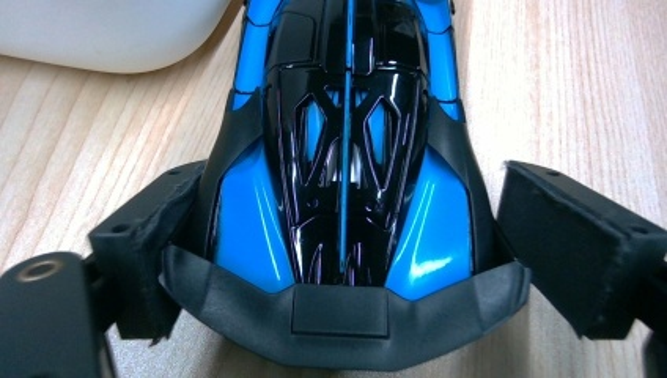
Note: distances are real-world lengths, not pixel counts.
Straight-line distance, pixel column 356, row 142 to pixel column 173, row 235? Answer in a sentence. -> I'd say 4.2 cm.
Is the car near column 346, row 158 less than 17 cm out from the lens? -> Yep.
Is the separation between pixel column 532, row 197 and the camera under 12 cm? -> Yep.
